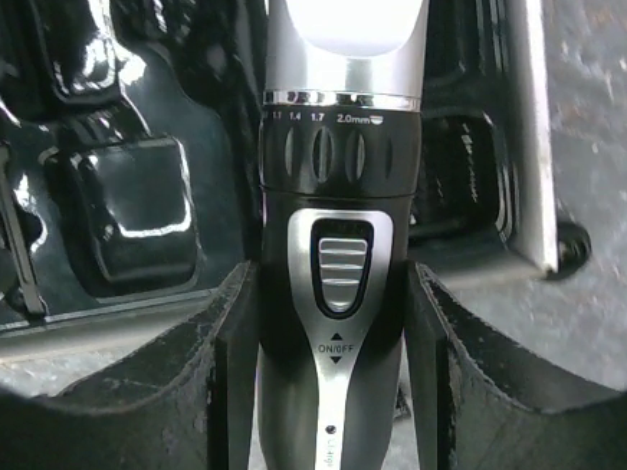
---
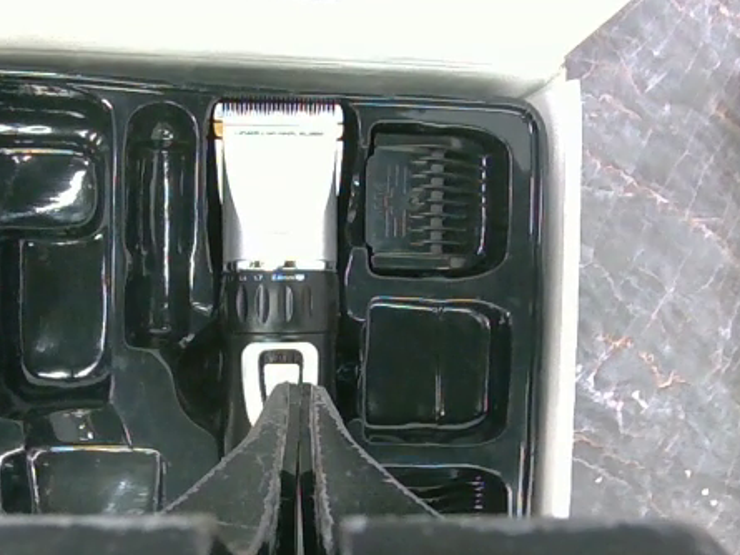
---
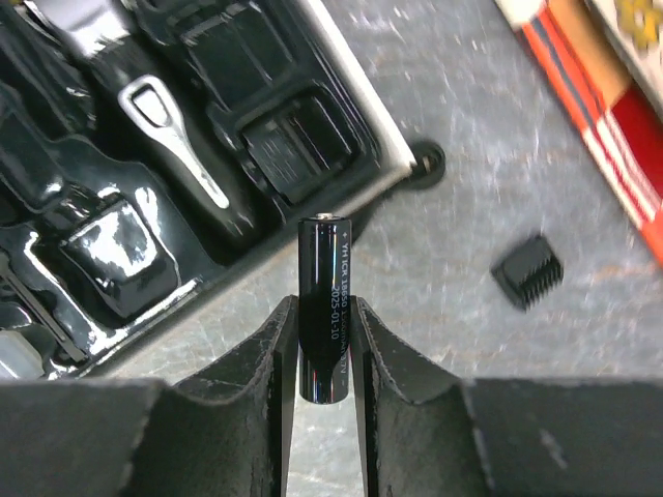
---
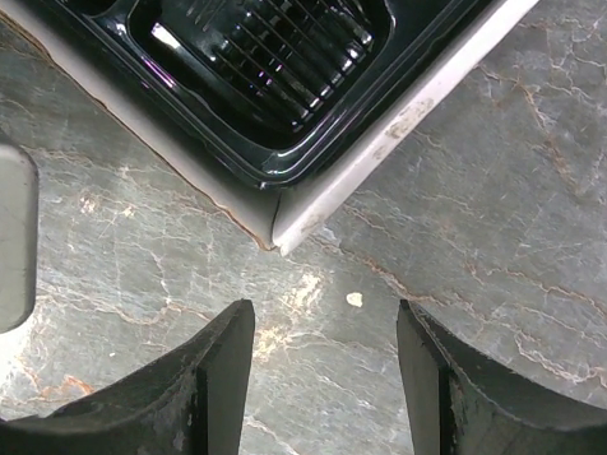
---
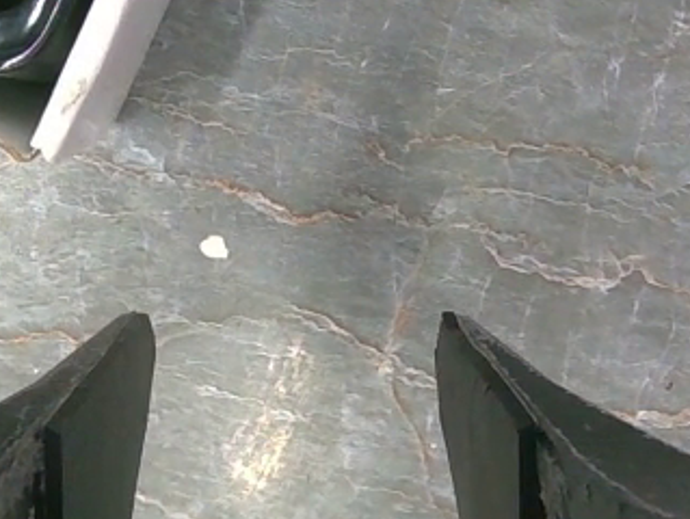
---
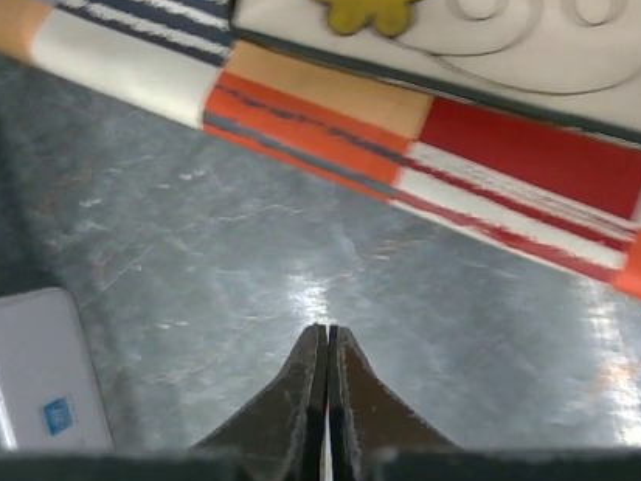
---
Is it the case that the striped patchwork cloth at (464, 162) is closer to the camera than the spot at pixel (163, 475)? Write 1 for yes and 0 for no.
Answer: 0
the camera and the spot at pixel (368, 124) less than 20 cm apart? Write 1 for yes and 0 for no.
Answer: 0
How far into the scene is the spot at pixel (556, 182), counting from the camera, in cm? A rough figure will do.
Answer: ~24 cm
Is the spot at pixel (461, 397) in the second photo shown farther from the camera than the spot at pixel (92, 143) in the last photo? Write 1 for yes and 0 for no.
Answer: 0
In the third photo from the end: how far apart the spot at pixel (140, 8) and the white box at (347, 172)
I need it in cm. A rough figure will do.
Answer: ~7 cm
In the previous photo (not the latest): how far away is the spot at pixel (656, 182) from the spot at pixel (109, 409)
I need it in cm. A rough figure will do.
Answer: ~16 cm
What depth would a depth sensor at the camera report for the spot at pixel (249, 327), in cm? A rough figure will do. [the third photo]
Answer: ~28 cm
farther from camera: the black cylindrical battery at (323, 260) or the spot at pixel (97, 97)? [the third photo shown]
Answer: The spot at pixel (97, 97)
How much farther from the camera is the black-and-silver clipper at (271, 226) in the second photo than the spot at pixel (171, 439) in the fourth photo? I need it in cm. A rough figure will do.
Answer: 15 cm
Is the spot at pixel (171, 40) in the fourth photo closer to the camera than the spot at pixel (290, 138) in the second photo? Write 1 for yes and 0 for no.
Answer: 1
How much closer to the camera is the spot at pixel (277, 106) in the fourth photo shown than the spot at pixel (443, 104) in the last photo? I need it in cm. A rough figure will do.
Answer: 10 cm
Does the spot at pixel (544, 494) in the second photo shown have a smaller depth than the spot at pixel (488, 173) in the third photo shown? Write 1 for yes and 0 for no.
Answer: 1
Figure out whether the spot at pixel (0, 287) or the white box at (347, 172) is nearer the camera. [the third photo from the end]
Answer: The spot at pixel (0, 287)
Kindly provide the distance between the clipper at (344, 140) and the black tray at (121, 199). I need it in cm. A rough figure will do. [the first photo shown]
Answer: ~14 cm
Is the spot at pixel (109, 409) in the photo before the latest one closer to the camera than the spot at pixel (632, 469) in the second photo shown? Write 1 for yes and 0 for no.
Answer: 1
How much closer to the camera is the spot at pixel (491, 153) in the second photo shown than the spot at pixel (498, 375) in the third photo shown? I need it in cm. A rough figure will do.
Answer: 9 cm
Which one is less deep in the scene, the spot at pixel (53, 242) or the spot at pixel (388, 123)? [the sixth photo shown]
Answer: The spot at pixel (388, 123)
